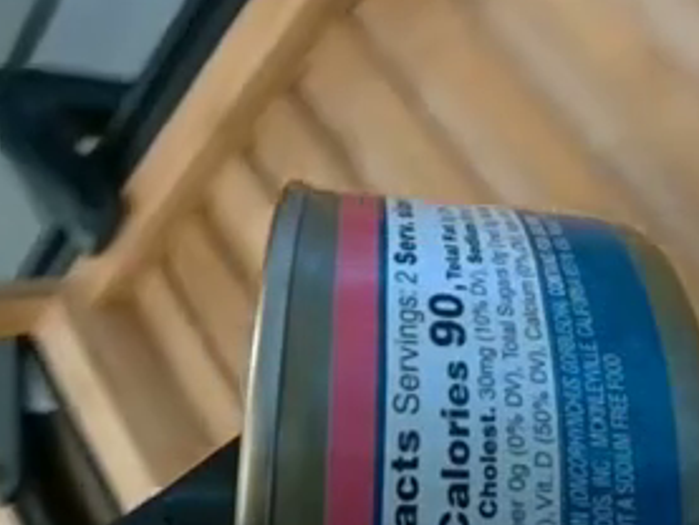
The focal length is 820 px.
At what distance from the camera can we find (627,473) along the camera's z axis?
0.072 m

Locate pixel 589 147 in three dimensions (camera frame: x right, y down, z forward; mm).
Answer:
(54, -26, 184)

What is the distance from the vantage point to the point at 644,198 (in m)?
0.177

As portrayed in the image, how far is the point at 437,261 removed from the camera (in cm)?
8.3

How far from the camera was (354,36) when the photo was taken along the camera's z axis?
22.4cm

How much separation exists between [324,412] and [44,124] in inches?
9.29

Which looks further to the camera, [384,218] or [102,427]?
[102,427]

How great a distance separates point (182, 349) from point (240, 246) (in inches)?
1.77

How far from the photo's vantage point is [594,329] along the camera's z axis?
79 millimetres

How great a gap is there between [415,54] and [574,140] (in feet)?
0.163

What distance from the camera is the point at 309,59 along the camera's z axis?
23.3cm

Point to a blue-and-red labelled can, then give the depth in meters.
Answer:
[495,470], 0.070 meters

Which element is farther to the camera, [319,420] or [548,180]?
[548,180]

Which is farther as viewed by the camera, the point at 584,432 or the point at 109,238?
the point at 109,238

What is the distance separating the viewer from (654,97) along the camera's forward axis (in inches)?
6.90

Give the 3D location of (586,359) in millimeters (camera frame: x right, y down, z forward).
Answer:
(23, 9, 77)

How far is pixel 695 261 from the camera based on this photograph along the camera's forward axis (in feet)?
0.561

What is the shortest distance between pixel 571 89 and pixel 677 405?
124 millimetres
